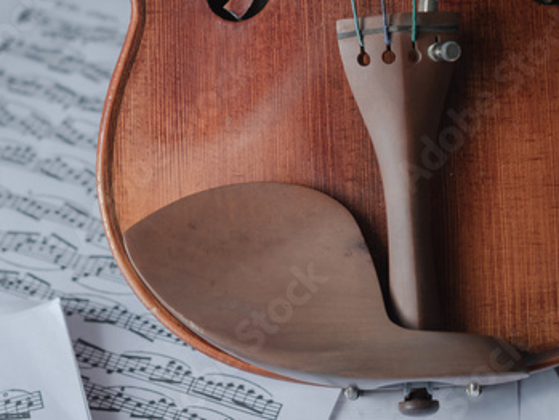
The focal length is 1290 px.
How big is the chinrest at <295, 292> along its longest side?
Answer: Approximately 5.1 in.
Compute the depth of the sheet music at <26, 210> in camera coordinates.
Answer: It's 20.3 in away.
